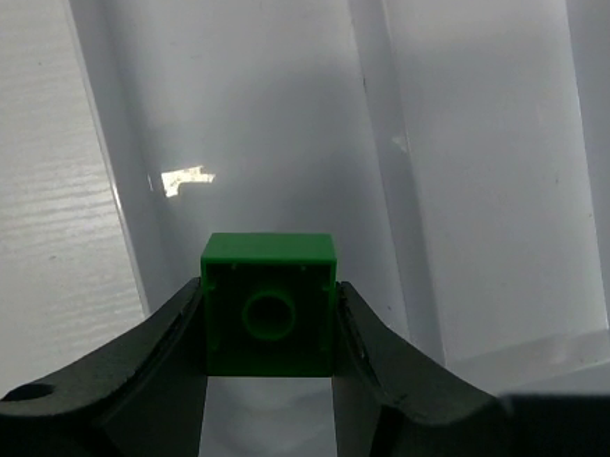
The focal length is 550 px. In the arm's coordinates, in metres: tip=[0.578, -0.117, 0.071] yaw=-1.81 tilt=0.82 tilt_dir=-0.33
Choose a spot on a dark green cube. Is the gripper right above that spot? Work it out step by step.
Dark green cube: pixel (269, 283)
Spot straight below the gripper: (271, 289)
Error right in the picture: about -0.001 m
Error up in the picture: about 0.005 m
Picture right, in the arm's axes = (cos(yaw), sin(yaw)) = (cos(-1.81), sin(-1.81)) = (-0.237, -0.972)
Picture up, in the arm's axes = (-sin(yaw), cos(yaw)) = (0.972, -0.237)
Move = error right * picture right + error up * picture up = -0.001 * (-0.237, -0.972) + 0.005 * (0.972, -0.237) = (0.005, 0.000) m
Goal = tip + move = (0.578, -0.117) + (0.005, 0.000) = (0.583, -0.117) m
Length of the move = sqrt(0.005^2 + 0.000^2) = 0.005 m
Lined up (within 0.02 m)? 0.005 < 0.02, so yes
